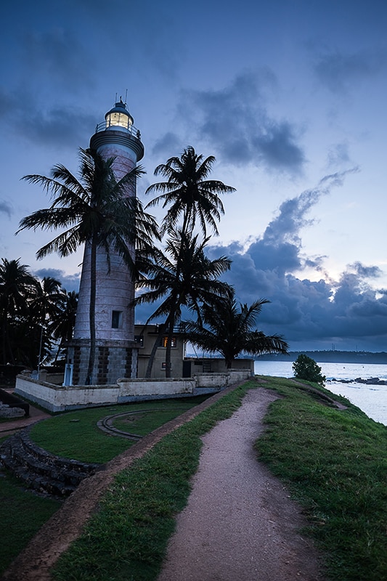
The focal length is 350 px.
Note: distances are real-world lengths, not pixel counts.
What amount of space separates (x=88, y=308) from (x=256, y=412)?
16.4 meters

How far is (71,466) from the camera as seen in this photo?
27.9 ft

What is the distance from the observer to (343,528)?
4238mm

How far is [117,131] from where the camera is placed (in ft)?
89.6

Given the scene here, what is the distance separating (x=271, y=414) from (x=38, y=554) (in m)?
9.59

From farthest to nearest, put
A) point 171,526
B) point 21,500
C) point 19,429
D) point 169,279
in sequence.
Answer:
point 169,279 > point 19,429 > point 21,500 > point 171,526

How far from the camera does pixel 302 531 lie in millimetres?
4312

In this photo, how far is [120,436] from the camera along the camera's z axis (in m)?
11.1

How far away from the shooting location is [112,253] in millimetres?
25891

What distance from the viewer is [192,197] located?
2719 cm

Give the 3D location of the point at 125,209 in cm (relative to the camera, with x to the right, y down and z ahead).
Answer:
(-439, -520, 2256)

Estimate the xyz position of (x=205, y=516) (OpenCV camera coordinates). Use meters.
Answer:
(0.16, 2.95, 4.60)

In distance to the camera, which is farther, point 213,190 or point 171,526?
point 213,190

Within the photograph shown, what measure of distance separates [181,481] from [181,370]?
27.1m

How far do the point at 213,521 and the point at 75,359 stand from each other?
71.3ft

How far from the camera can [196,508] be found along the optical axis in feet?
15.7

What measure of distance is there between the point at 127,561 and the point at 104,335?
2214cm

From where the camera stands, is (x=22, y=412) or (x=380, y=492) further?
(x=22, y=412)

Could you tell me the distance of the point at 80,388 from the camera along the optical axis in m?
17.9

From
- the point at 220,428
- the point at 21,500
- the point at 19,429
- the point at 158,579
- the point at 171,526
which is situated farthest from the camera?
the point at 19,429

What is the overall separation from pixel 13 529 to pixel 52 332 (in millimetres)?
39148

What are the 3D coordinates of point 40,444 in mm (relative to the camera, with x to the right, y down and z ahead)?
(-4544, 4577, 10414)

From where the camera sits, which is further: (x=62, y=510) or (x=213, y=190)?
(x=213, y=190)
